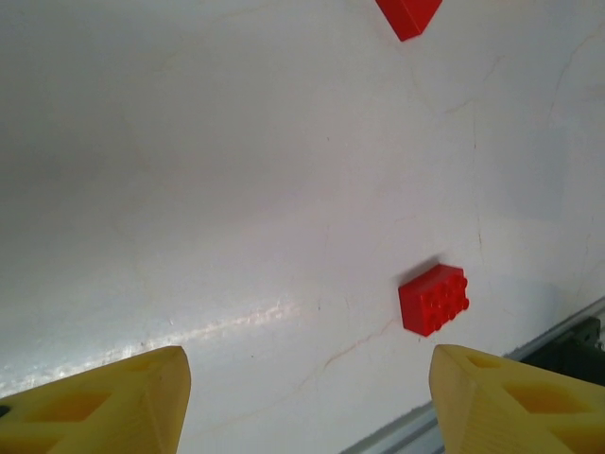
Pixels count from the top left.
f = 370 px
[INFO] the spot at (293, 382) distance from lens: 208 mm.
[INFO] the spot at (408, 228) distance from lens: 251 mm.
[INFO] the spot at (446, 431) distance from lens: 85 mm.
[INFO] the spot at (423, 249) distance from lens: 262 mm.
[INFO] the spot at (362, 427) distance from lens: 244 mm.
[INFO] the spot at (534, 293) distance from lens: 373 mm.
